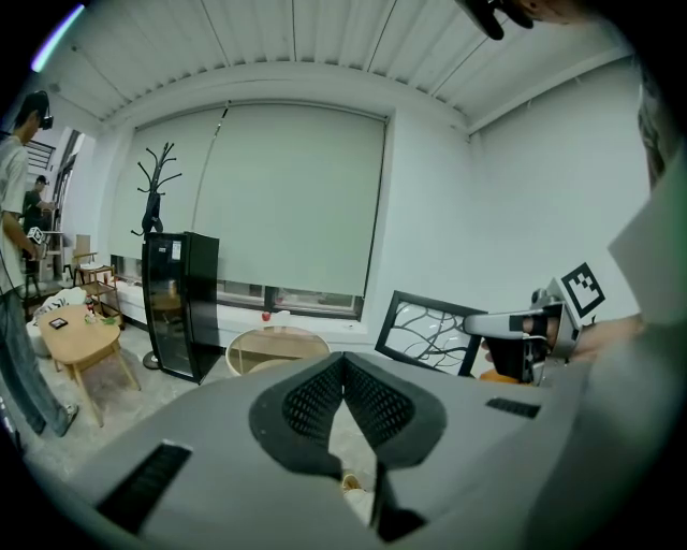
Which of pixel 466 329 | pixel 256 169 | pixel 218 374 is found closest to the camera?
pixel 466 329

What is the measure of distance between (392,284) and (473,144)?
6.716ft

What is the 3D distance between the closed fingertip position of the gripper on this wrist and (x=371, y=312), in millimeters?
1306

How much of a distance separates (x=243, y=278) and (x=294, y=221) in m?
0.703

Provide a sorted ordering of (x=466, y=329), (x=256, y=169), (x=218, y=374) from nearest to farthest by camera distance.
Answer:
(x=466, y=329), (x=218, y=374), (x=256, y=169)

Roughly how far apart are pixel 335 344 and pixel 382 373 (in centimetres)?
141.7

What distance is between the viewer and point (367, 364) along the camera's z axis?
8.8 centimetres

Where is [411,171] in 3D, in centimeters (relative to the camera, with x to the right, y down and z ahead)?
(62.0, -94.6, 127.9)

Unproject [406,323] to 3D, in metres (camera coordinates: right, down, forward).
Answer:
(0.107, 0.085, 0.262)

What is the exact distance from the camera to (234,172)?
3.988 feet

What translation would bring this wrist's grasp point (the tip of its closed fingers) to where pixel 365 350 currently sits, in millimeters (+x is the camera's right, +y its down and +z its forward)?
(192, 656, 1306)

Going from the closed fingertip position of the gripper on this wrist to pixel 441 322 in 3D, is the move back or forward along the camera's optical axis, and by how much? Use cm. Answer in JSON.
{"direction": "forward", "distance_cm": 11.4}

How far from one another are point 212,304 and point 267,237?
0.731 metres

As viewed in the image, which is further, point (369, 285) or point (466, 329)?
point (369, 285)

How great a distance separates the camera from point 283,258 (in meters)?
1.389

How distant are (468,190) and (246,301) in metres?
2.656

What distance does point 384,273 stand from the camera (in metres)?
1.338

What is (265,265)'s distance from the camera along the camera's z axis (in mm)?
1370

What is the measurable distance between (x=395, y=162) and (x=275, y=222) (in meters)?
1.202

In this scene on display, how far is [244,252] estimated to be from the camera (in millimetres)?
1325

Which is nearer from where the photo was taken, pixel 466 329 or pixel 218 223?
pixel 466 329

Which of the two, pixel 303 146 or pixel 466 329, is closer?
pixel 466 329

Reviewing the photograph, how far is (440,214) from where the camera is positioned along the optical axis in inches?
53.84

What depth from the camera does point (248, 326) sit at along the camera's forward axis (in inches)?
47.81

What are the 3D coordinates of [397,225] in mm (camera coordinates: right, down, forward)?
(457, -420, 1310)

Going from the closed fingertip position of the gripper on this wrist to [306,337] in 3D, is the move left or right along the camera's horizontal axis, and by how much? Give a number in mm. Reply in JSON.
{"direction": "left", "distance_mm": 290}

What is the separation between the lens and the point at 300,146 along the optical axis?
1.286 metres
